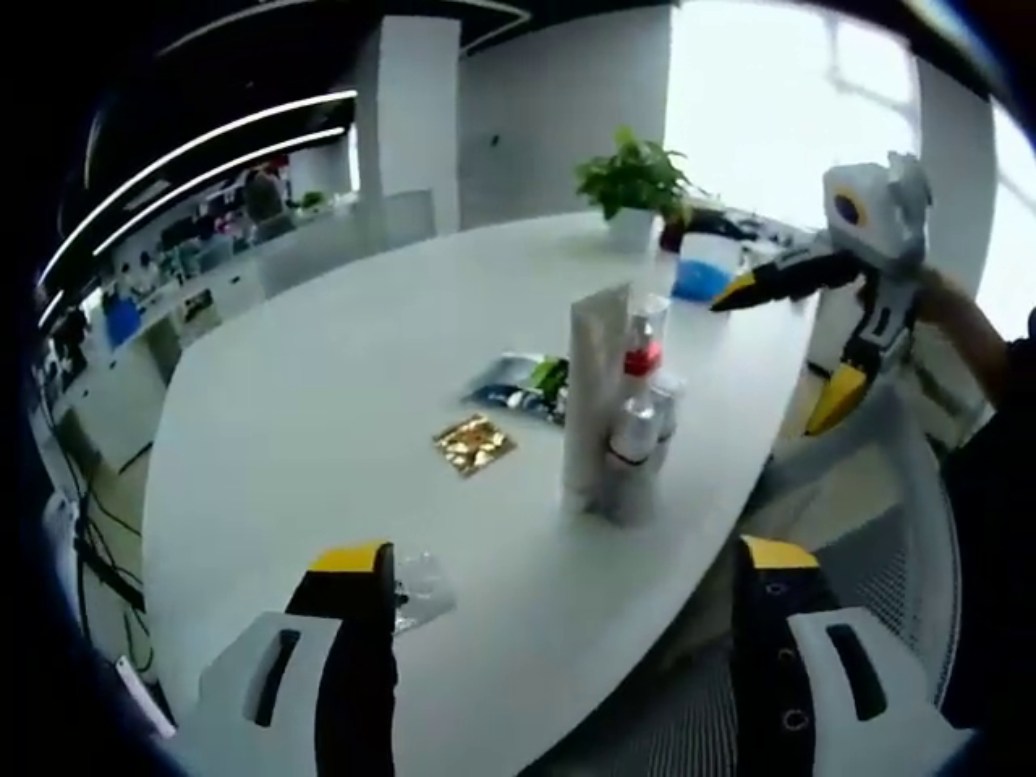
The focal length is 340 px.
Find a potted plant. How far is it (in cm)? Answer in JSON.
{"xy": [630, 178], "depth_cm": 82.7}
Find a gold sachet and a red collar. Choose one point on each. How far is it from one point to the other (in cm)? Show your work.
Gold sachet: pixel (471, 444), depth ≈ 33.9 cm
Red collar: pixel (646, 348), depth ≈ 23.1 cm
Gap in the image plane ≈ 16.7 cm
Depth gap = 33.9 - 23.1 = 10.8 cm
Total distance = sqrt(gap in the image plane^2 + depth gap^2) = sqrt(16.7^2 + 10.8^2) = 19.9 cm
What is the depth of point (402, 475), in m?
0.30
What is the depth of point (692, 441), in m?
0.35
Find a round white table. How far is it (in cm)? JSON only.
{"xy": [324, 389], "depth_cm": 40.3}
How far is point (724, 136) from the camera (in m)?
1.51
